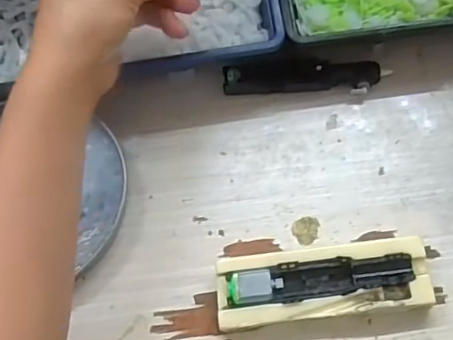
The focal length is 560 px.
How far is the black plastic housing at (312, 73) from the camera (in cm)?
42.8
